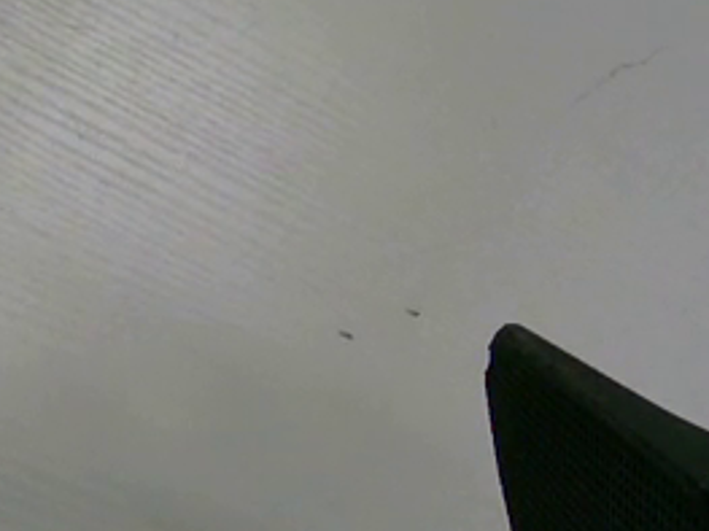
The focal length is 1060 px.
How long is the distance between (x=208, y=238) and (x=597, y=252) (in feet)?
0.41

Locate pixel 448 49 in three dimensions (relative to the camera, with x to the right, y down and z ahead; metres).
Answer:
(0.029, -0.069, 0.343)

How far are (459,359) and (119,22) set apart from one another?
5.81 inches

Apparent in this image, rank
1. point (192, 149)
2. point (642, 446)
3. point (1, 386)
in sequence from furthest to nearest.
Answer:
1. point (192, 149)
2. point (1, 386)
3. point (642, 446)

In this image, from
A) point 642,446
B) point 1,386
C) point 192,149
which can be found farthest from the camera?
point 192,149

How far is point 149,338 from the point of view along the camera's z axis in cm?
31.0

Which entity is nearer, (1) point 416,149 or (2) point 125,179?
(2) point 125,179

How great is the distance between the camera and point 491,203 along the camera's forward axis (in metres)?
0.34

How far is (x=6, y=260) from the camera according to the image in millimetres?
302

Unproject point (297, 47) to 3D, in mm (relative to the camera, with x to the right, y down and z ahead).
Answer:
(-18, -69, 331)

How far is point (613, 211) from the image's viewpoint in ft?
1.15

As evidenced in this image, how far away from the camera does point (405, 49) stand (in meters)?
0.34

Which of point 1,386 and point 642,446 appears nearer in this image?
point 642,446

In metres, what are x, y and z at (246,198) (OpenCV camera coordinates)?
(-0.034, -0.021, 0.322)

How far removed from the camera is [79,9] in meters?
0.32

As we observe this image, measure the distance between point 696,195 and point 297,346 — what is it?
0.14m

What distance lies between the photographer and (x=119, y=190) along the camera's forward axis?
0.31 m

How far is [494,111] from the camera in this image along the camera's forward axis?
34.5cm

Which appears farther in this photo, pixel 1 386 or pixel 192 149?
pixel 192 149

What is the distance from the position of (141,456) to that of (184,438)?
0.045ft

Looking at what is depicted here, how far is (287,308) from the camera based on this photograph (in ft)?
1.06

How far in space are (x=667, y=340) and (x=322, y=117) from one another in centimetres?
13.1

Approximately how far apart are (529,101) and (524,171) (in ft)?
0.08
